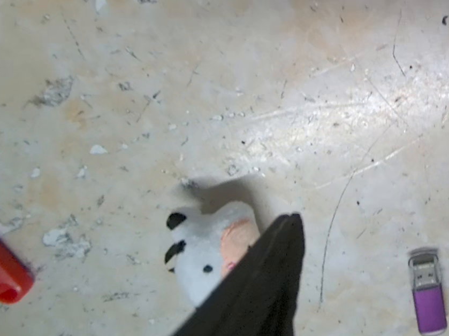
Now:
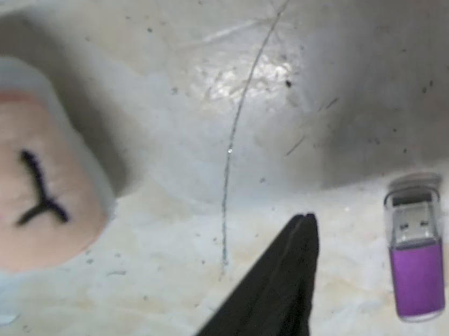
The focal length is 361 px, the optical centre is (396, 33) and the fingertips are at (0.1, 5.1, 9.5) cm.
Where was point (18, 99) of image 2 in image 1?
[247, 222]
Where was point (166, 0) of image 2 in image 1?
[304, 168]
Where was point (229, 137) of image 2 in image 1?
[328, 230]
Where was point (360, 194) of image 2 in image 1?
[395, 258]
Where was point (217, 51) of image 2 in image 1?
[325, 190]
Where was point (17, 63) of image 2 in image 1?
[243, 204]
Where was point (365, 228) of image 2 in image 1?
[398, 278]
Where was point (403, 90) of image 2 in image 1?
[415, 203]
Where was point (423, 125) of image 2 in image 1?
[426, 220]
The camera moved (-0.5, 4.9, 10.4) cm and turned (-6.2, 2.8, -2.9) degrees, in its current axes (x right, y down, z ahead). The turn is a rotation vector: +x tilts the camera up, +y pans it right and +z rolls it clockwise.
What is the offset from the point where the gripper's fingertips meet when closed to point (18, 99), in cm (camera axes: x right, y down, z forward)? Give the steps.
In image 1: (247, 222)
Lens distortion: small
Corrected for the turn = (247, 222) rotated by (6.2, -2.8, 2.9) degrees = (225, 170)
Parallax in x = 225 - 18 = 207 px
Pixels from centre = 225 - 396 = -171 px
Depth = (focal length * move right - pixels from centre * move ahead) / parallax = (361 * (-0.5) - (-171) * 10.4) / 207 = (-180.5 - (-1778.4)) / 207 = 1597.9 / 207 = 7.7 cm
Right of the camera = (x - centre x) * depth / focal length = (18 - 396) * 7.7 / 361 = -8.1 cm
Down from the camera = (y - centre y) * depth / focal length = (99 - 33) * 7.7 / 361 = 1.4 cm
Offset = (right, down, depth) - fingertips = (-8.1, 1.4, 7.7) - (0.1, 5.1, 9.5) = (-8.2, -3.7, -1.8) cm
Would the fingertips close on that exact spot? no
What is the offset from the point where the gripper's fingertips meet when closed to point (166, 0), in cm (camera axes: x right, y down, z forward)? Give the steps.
In image 1: (304, 168)
Lens distortion: small, but non-square pixels can throw off triangulation
Depth ~ 8.5 cm
Right of the camera = (x - centre x) * depth / focal length = (166 - 396) * 8.5 / 361 = -5.4 cm
Down from the camera = (y - centre y) * depth / focal length = (0 - 33) * 8.5 / 361 = -0.8 cm
Offset = (right, down, depth) - fingertips = (-5.4, -0.8, 8.5) - (0.1, 5.1, 9.5) = (-5.5, -5.9, -1.0) cm
Would the fingertips close on that exact spot? no
